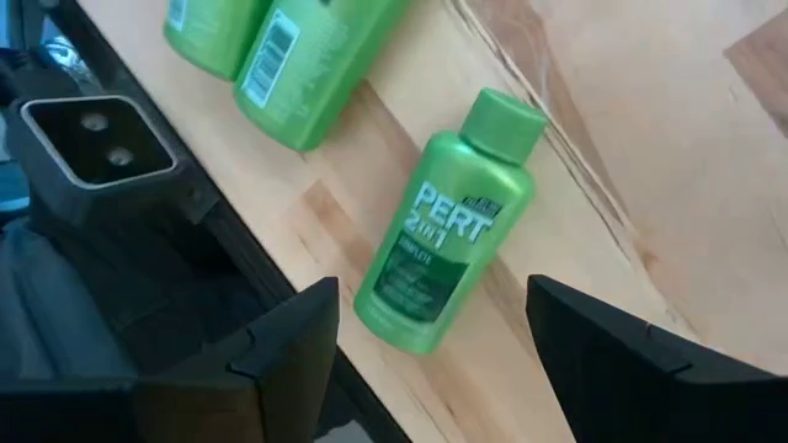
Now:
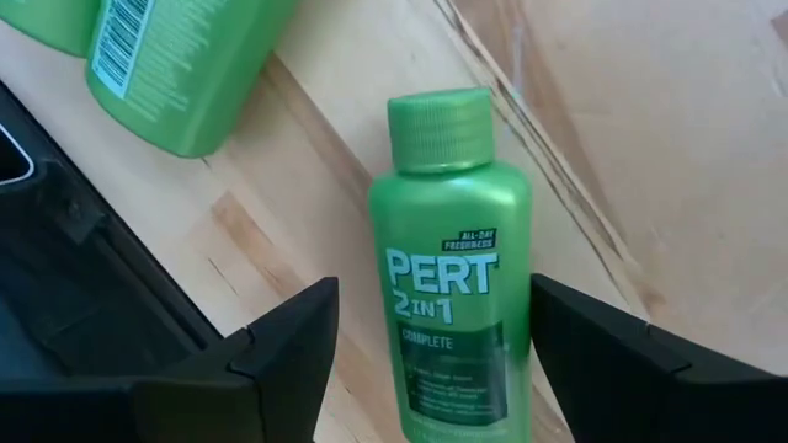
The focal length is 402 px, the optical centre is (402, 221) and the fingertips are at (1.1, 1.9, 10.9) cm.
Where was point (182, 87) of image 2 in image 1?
[305, 101]
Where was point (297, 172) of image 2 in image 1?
[373, 163]
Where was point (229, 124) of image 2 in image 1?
[328, 128]
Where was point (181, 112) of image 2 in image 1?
[302, 118]
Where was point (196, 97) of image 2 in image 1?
[313, 108]
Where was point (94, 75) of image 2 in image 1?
[242, 93]
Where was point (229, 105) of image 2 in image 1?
[332, 113]
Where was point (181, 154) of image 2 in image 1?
[296, 149]
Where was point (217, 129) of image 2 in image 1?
[321, 131]
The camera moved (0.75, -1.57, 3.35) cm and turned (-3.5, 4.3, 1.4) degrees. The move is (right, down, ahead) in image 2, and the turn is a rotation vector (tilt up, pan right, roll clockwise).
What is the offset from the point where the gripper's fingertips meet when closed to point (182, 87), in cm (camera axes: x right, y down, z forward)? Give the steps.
Match in image 1: (305, 101)
Lens distortion: small
Without the rotation = (305, 101) rotated by (3.5, -4.3, -1.4) degrees = (267, 74)
Disparity in x = 267 - 182 = 85 px
Pixels from centre = 267 - 402 = -135 px
Depth = (focal length * move right - pixels from centre * move ahead) / disparity = (402 * 0.75 - (-135) * 3.35) / 85 = (301.5 - (-452.25)) / 85 = 753.75 / 85 = 8.9 cm
Right of the camera = (x - centre x) * depth / focal length = (182 - 402) * 8.9 / 402 = -4.9 cm
Down from the camera = (y - centre y) * depth / focal length = (87 - 221) * 8.9 / 402 = -3.0 cm
Offset = (right, down, depth) - fingertips = (-4.9, -3.0, 8.9) - (1.1, 1.9, 10.9) = (-6.0, -4.9, -2.0) cm
Between the fingers? no
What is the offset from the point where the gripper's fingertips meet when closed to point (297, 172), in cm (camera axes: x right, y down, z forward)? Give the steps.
Match in image 1: (373, 163)
Lens distortion: small
Without the rotation = (373, 163) rotated by (3.5, -4.3, -1.4) degrees = (340, 138)
Disparity in x = 340 - 297 = 43 px
Pixels from centre = 340 - 402 = -62 px
Depth = (focal length * move right - pixels from centre * move ahead) / disparity = (402 * 0.75 - (-62) * 3.35) / 43 = (301.5 - (-207.7)) / 43 = 509.2 / 43 = 11.8 cm
Right of the camera = (x - centre x) * depth / focal length = (297 - 402) * 11.8 / 402 = -3.1 cm
Down from the camera = (y - centre y) * depth / focal length = (172 - 221) * 11.8 / 402 = -1.4 cm
Offset = (right, down, depth) - fingertips = (-3.1, -1.4, 11.8) - (1.1, 1.9, 10.9) = (-4.2, -3.3, 0.9) cm
Between the fingers? no
